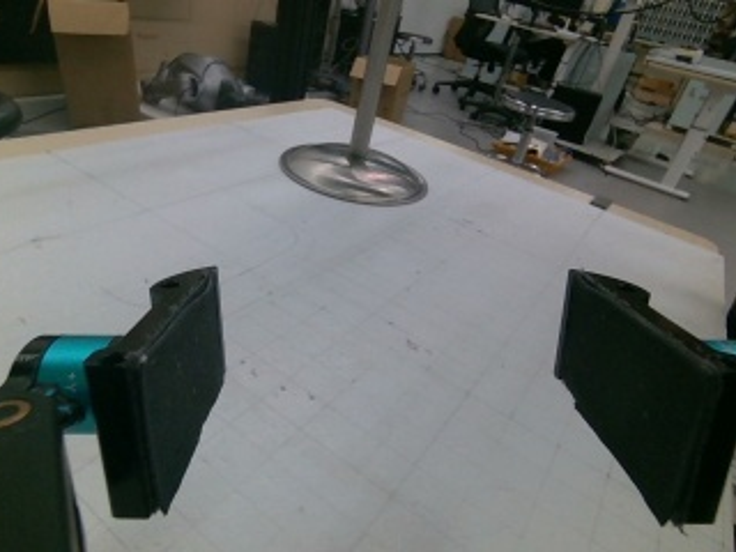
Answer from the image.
Camera-to-dish at <327, 180> range (m)? Roughly is fine.
Answer: 0.5 m
When you look at this photo, can you tell me which of the two, the spot at <238, 323> or the spot at <65, 104>, is positioned farther away from the camera that took it?
Answer: the spot at <65, 104>
Which is at less depth: the spot at <714, 88> or the spot at <157, 249>?
Answer: the spot at <157, 249>
Find the depth of the spot at <647, 169>. [m] Roughly is fine.
Answer: 3.3 m
How much distance lies between the spot at <65, 104> and the dish at <327, 180>, point to point (m)? Roughly is fine.
Answer: 2.3 m
